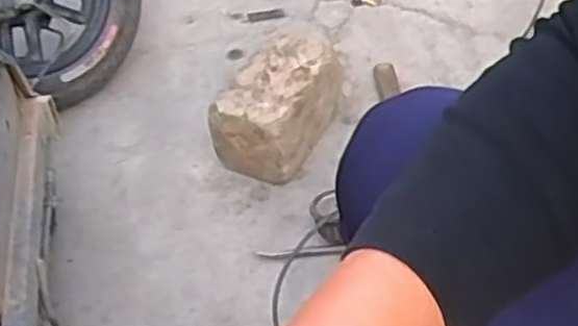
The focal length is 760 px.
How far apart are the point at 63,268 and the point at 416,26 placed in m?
0.679

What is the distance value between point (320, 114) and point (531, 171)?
2.410 feet

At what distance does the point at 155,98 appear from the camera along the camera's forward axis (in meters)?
1.120

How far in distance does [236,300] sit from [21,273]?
0.252 meters

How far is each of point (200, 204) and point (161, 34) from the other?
0.365 meters

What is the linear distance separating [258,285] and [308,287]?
60 millimetres

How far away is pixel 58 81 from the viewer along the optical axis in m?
1.071

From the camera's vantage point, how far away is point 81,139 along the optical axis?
1045 mm

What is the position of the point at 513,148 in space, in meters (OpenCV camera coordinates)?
(0.094, -0.006, 0.312)

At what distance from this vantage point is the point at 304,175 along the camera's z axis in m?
1.006

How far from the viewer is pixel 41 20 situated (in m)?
1.069

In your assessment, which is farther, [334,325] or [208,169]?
[208,169]

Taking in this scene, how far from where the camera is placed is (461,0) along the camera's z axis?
1288 mm

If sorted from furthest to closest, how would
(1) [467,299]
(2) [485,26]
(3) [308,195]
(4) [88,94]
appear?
(2) [485,26] > (4) [88,94] > (3) [308,195] > (1) [467,299]

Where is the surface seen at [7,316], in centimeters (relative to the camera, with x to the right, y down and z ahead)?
(-24.4, 13.4, 67.3)

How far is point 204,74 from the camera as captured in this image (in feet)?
3.765

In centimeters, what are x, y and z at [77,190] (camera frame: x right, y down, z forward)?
(-26.9, 3.5, 98.1)

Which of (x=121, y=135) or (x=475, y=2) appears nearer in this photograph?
(x=121, y=135)

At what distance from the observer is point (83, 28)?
1102 millimetres

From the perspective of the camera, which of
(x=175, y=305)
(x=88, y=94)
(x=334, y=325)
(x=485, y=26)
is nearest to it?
(x=334, y=325)

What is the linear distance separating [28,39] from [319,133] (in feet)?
1.392

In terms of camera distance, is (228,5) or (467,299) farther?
(228,5)

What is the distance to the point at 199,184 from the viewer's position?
0.994m
